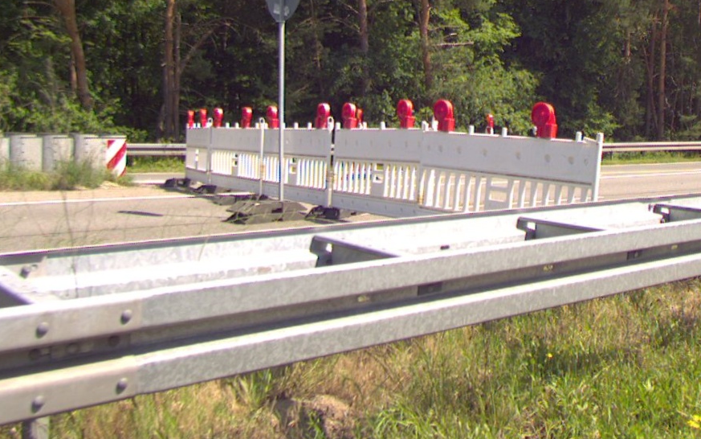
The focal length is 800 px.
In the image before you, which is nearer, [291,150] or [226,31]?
[291,150]

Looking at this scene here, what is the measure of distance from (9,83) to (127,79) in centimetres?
1429

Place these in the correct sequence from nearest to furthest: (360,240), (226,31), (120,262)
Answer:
(120,262), (360,240), (226,31)

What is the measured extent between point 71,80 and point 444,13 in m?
15.1

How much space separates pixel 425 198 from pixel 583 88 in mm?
31893

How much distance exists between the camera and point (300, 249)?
7126mm

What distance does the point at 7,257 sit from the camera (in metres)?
6.77

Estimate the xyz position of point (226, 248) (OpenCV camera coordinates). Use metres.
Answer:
(-1.05, 0.23, 7.13)

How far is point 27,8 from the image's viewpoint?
98.0 ft

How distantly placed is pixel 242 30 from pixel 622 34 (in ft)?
65.2

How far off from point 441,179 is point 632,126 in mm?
34510

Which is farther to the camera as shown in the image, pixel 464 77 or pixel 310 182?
pixel 464 77

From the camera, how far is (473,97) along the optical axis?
31288 mm

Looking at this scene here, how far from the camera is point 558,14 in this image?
39.1 meters

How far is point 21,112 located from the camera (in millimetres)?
25123

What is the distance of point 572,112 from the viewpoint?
3642 centimetres

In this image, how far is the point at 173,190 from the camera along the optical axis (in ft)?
44.8

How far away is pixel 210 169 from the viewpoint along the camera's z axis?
530 inches

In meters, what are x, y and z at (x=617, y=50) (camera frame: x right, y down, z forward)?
(13.66, -8.28, 39.08)

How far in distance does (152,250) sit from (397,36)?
84.4 feet

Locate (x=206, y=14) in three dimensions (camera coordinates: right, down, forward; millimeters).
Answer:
(-6102, -8405, 34182)

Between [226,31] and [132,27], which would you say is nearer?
[226,31]

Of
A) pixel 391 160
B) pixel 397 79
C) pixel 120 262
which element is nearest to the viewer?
pixel 120 262
